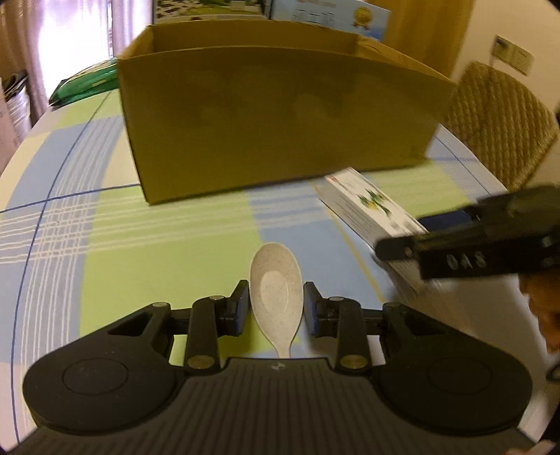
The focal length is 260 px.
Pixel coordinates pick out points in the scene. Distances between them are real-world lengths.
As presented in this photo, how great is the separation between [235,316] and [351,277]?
0.11m

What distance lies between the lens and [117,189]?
219 millimetres

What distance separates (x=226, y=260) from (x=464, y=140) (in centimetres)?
94.8

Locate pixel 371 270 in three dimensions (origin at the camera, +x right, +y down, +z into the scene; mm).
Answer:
(74, 37, 195)

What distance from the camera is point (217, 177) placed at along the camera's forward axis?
0.710 ft

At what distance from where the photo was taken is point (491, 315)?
0.17m

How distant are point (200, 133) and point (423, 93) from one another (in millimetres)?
220

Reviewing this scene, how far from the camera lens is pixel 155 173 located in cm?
18.9

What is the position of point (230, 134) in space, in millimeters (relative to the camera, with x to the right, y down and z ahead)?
(-36, -68, 188)

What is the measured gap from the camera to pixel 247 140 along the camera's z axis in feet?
0.65

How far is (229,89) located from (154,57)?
0.06 meters

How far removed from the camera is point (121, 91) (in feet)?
0.43

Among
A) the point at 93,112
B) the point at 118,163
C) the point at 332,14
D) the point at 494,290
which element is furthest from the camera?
the point at 332,14

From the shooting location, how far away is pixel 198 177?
210 mm

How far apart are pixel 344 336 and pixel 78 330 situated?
17.0 cm

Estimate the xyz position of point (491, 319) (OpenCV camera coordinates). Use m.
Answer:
(0.199, 0.089, 0.170)

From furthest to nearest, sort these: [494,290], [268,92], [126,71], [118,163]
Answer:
[118,163] > [494,290] > [268,92] > [126,71]

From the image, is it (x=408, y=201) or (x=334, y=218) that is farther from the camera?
(x=408, y=201)

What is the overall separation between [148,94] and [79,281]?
145 mm

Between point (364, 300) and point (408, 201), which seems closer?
point (364, 300)

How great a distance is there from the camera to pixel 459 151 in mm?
386

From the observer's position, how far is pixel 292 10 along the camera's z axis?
378 millimetres
